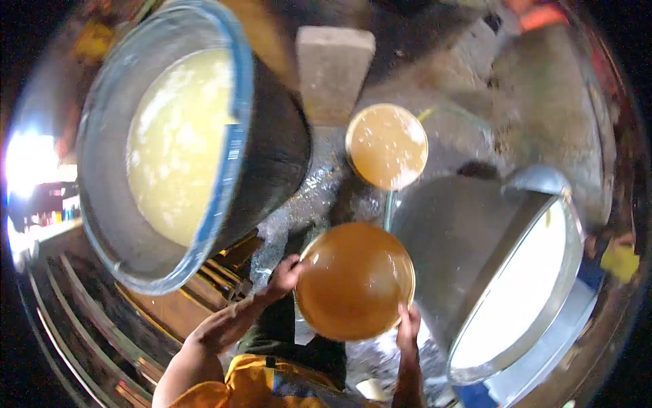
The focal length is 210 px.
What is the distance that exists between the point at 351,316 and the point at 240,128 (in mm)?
568

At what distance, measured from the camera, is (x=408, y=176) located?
0.732 meters

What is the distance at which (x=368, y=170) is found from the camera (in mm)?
730

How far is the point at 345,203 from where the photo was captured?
1.124 meters

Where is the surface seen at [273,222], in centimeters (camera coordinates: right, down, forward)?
(-30.2, 7.9, 112.2)

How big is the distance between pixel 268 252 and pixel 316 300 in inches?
27.82

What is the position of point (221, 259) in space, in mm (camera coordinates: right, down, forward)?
(-659, 321, 1141)

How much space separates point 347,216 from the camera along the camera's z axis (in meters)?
1.142

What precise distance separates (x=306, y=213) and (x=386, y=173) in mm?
539

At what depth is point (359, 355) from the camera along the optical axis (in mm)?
1423

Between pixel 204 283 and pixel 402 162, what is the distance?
77.5 cm

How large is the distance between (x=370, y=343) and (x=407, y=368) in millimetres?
1239

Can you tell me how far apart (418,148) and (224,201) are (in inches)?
27.46

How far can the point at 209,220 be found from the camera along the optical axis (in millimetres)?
230

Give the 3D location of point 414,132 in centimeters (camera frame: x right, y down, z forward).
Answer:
(31.4, -27.9, 69.3)

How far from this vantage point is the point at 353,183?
1.104 m

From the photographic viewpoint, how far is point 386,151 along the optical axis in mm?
710

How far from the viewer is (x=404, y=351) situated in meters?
0.398
